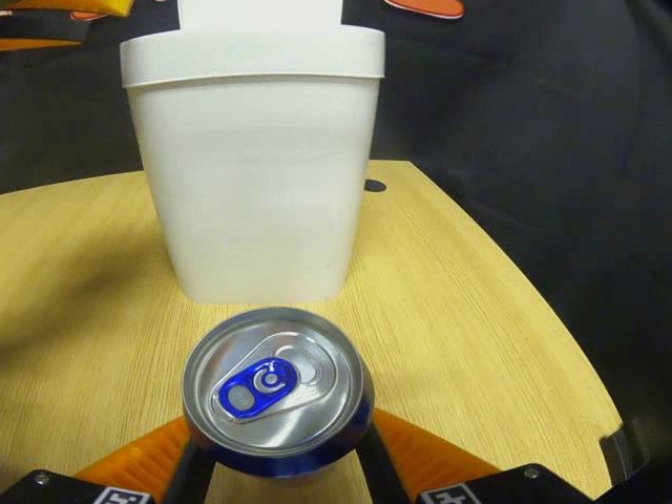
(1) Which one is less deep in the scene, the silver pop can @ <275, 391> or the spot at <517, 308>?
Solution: the silver pop can @ <275, 391>
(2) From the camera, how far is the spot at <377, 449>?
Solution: 0.089 m
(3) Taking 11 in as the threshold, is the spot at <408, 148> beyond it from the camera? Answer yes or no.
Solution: yes
